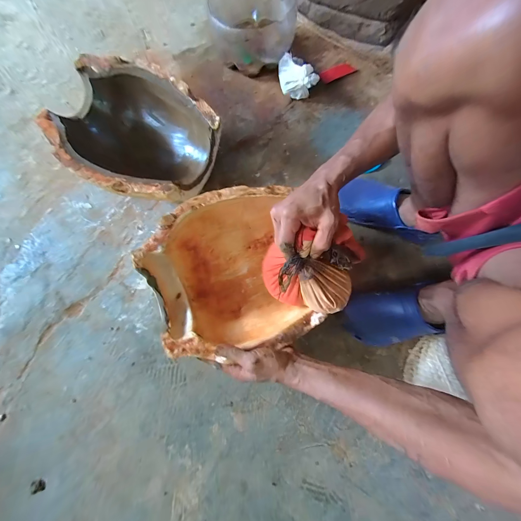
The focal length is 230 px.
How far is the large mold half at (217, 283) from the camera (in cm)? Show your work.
Edge pixels: (170, 356), (324, 315)
Real size ≈ 31.3 cm
Apparent size = √((324 − 170)² + (356 − 315)²) = 159 px
Depth = focal length × real size / apparent size = 230 × 31.3 / 159 = 45.3 cm
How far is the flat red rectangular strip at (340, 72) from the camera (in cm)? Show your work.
Edge pixels: (320, 79), (352, 66)
Real size ≈ 10.9 cm
Apparent size = √((352 − 320)² + (79 − 66)²) = 35 px
Depth = focal length × real size / apparent size = 230 × 10.9 / 35 = 71.6 cm
